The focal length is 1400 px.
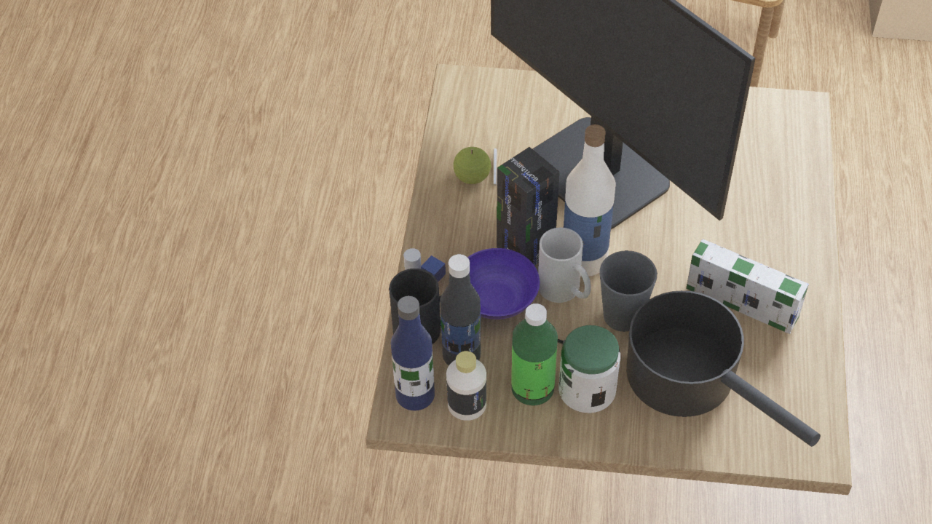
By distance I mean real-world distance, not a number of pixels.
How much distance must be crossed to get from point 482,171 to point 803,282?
0.568m

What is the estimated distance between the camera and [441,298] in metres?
2.082

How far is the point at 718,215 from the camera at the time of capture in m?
2.181

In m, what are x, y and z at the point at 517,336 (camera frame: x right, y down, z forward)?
(0.074, 0.108, 2.036)

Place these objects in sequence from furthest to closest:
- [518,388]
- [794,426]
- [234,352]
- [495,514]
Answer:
[234,352]
[495,514]
[518,388]
[794,426]

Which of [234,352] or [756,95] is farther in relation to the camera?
[234,352]

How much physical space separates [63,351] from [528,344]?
163.5 cm

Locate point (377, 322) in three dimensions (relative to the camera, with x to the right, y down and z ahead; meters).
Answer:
(-0.210, 0.144, 3.329)

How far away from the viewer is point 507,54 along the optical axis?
12.753 feet

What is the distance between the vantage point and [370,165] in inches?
143.28

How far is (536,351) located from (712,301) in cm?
30.4

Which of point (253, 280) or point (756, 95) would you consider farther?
point (253, 280)

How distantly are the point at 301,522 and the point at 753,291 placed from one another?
4.122 feet

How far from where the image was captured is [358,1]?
4033mm

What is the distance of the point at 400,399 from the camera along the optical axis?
2124 mm

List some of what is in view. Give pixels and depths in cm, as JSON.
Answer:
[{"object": "pot", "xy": [694, 354], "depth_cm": 218.5}]

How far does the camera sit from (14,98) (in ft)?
12.493

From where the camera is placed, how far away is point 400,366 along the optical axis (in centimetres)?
204.6
